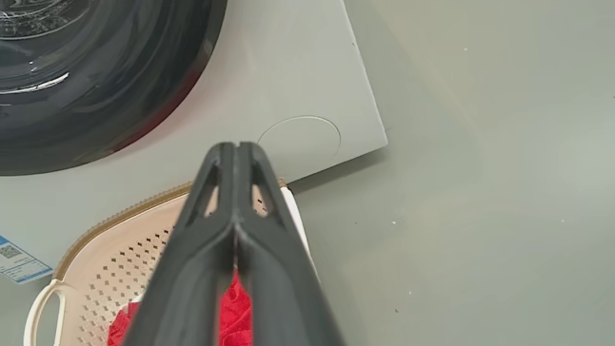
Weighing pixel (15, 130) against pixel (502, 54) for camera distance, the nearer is pixel (15, 130).
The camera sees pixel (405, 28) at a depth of 85.0 centimeters.
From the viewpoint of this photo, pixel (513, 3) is 79.6 centimeters away.
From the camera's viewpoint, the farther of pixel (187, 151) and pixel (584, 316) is pixel (187, 151).
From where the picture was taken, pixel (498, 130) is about 64.3 centimeters away.
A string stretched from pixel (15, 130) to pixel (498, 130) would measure 58.9 centimeters.
